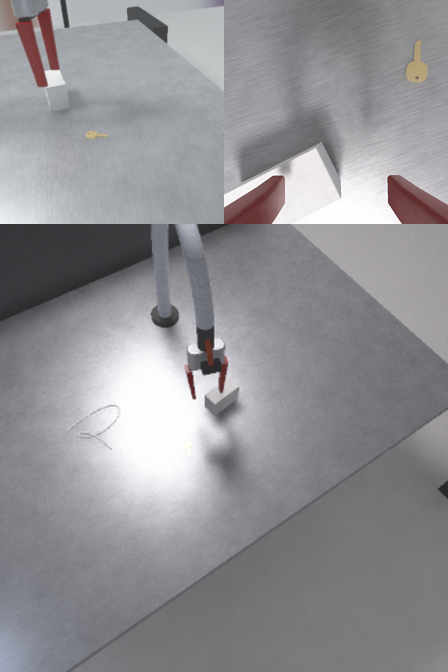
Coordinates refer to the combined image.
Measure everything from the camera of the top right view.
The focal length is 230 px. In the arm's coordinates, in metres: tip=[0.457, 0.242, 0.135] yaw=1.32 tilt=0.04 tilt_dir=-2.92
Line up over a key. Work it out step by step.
Key: pixel (416, 66)
Spot straight below the gripper: (336, 167)
Gap right in the picture ≈ 0.083 m
Gap up in the picture ≈ 0.103 m
Picture right, in the arm's axes = (cos(yaw), sin(yaw)) = (cos(1.32), sin(1.32)) = (0.248, 0.969)
Picture up, in the arm's axes = (-sin(yaw), cos(yaw)) = (-0.969, 0.248)
Move = gap right × picture right + gap up × picture up = 0.083 × (0.248, 0.969) + 0.103 × (-0.969, 0.248) = (-0.079, 0.106) m
New position = tip + move = (0.457, 0.242) + (-0.079, 0.106) = (0.378, 0.348) m
Distance to move = √((-0.079)² + 0.106²) = 0.132 m
Lined up already (within 0.02 m)? 0.132 ≥ 0.02, so no
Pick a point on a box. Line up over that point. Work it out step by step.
Box: pixel (301, 185)
Spot straight below the gripper: (336, 167)
Gap right in the picture ≈ -0.026 m
Gap up in the picture ≈ -0.003 m
Picture right, in the arm's axes = (cos(yaw), sin(yaw)) = (cos(1.32), sin(1.32)) = (0.248, 0.969)
Picture up, in the arm's axes = (-sin(yaw), cos(yaw)) = (-0.969, 0.248)
Move = gap right × picture right + gap up × picture up = -0.026 × (0.248, 0.969) + (-0.003) × (-0.969, 0.248) = (-0.004, -0.026) m
New position = tip + move = (0.457, 0.242) + (-0.004, -0.026) = (0.453, 0.216) m
Distance to move = √((-0.004)² + (-0.026)²) = 0.026 m
Lined up already (within 0.02 m)? 0.026 ≥ 0.02, so no
